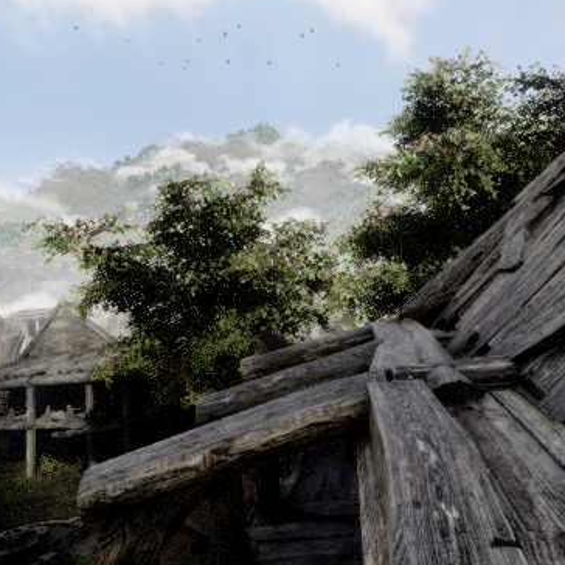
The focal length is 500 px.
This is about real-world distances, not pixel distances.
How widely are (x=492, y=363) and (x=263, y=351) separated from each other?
5248mm

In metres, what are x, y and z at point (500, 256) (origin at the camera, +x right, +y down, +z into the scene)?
(2.94, -0.34, 6.42)

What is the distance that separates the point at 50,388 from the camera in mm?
30064

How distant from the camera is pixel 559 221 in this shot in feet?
16.7

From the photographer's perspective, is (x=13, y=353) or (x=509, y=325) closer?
(x=509, y=325)

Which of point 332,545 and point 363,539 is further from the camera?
point 332,545

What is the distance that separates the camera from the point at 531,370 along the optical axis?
3.25 metres

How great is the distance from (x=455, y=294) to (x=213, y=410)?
367cm

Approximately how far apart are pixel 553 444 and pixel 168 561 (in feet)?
46.9

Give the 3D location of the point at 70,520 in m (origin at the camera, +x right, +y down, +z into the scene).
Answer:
(-7.09, 8.11, 17.65)

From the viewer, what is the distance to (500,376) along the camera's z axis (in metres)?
3.43

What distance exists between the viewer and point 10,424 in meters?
27.6

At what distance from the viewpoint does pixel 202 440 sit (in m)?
3.86

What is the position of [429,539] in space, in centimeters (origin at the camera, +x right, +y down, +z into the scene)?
(47, 81, 153)

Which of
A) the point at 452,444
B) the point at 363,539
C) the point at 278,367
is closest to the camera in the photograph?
the point at 452,444

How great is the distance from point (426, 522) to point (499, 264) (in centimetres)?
472

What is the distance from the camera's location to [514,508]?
5.70 ft

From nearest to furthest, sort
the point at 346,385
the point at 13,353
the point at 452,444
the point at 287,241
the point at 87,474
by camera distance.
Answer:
the point at 452,444
the point at 346,385
the point at 87,474
the point at 287,241
the point at 13,353

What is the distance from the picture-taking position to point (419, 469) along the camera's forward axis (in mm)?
1994

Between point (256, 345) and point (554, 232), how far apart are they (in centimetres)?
498

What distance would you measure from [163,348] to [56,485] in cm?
1251

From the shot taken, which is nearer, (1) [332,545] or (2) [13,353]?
(1) [332,545]

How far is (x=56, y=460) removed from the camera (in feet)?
91.5
